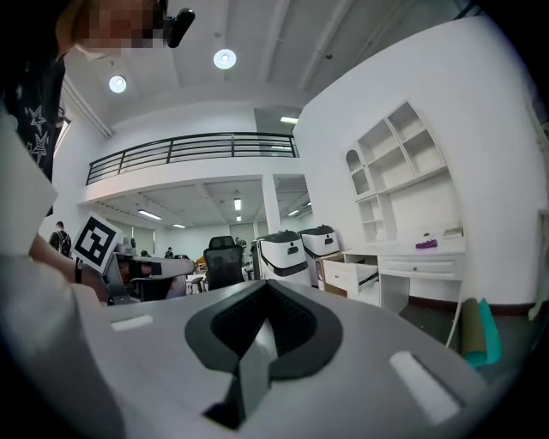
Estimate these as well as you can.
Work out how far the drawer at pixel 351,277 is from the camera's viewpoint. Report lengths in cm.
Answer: Roughly 76.9 cm.
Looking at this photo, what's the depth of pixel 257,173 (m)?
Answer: 2.548 m, roughly.
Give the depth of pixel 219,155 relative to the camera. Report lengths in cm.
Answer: Close to 262.1 cm.
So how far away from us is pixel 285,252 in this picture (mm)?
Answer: It's 1439 mm away.
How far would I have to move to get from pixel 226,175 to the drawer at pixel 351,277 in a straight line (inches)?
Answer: About 97.2 in.
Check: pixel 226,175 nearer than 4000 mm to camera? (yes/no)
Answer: Yes.
